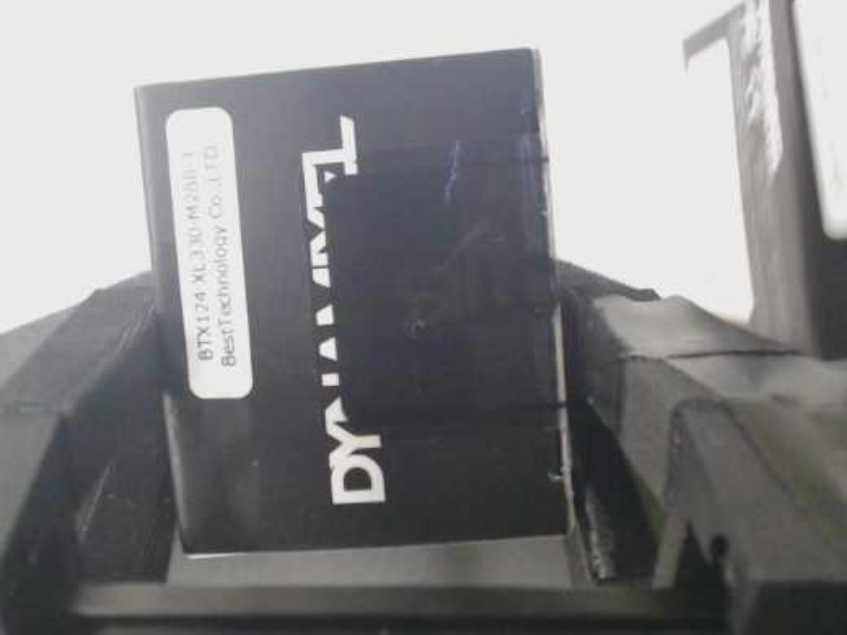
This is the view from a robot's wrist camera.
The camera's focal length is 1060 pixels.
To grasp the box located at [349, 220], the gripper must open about 0.047 metres.
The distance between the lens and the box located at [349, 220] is 0.124 metres.
